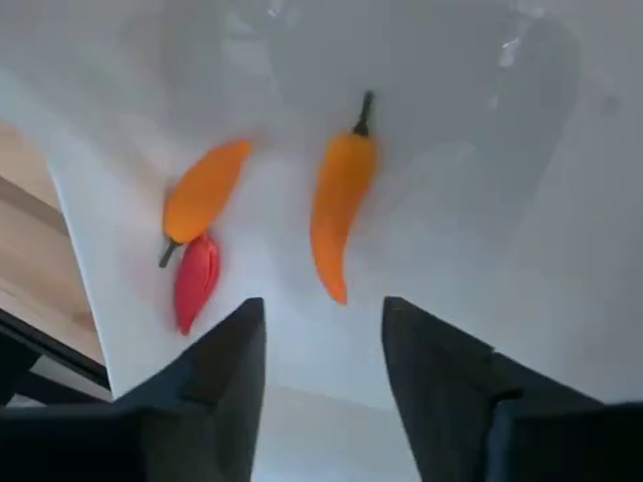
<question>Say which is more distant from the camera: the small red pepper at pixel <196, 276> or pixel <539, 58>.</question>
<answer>The small red pepper at pixel <196, 276></answer>
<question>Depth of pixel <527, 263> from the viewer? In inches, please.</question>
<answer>6.2 inches</answer>
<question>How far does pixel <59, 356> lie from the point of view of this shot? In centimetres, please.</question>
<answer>24.6 centimetres</answer>
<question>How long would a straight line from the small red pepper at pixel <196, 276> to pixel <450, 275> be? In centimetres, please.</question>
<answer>9.8 centimetres</answer>
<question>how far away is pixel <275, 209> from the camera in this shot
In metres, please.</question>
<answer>0.159 metres</answer>
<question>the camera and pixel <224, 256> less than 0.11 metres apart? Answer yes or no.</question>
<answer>No</answer>
